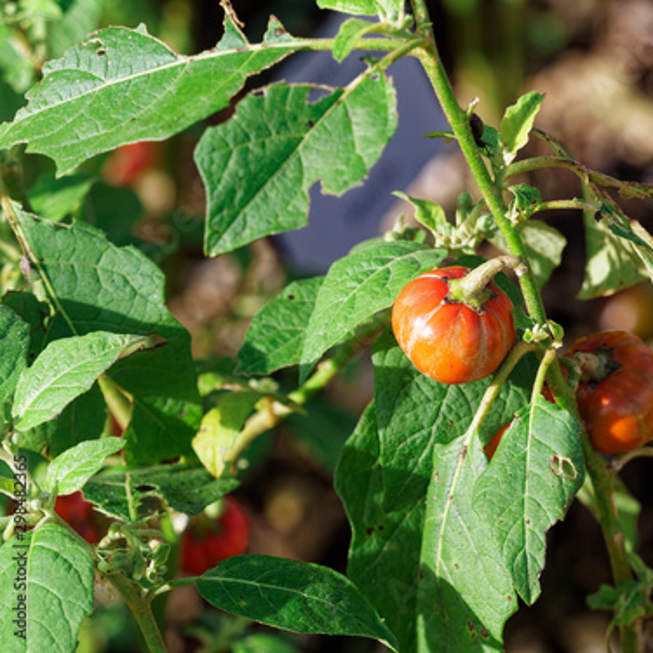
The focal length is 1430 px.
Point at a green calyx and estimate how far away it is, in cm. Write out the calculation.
Pixel: (477, 282)
Opposite edges: (451, 302), (516, 256)
Apparent span = √((516 − 451)² + (302 − 256)²) = 80 px
Real span ≈ 2.8 cm
Distance = focal length × real span / apparent span = 1430 × 2.8 / 80 = 50.0 cm
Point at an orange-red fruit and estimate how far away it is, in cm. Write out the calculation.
Pixel: (622, 392)
Opposite edges: (619, 331), (626, 450)
Apparent span = √((626 − 619)² + (450 − 331)²) = 119 px
Real span ≈ 4.7 cm
Distance = focal length × real span / apparent span = 1430 × 4.7 / 119 = 56.5 cm
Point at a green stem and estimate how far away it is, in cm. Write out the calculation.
Pixel: (498, 382)
Opposite edges: (469, 432), (525, 343)
Apparent span = √((525 − 469)² + (432 − 343)²) = 105 px
Real span ≈ 3.9 cm
Distance = focal length × real span / apparent span = 1430 × 3.9 / 105 = 53.1 cm
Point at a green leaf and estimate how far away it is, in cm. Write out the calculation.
Pixel: (124, 310)
Opposite edges: (23, 211), (190, 451)
Apparent span = √((190 − 23)² + (451 − 211)²) = 292 px
Real span ≈ 11.8 cm
Distance = focal length × real span / apparent span = 1430 × 11.8 / 292 = 57.8 cm
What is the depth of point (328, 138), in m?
0.536
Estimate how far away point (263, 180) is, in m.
0.520
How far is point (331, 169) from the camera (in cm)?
53.2
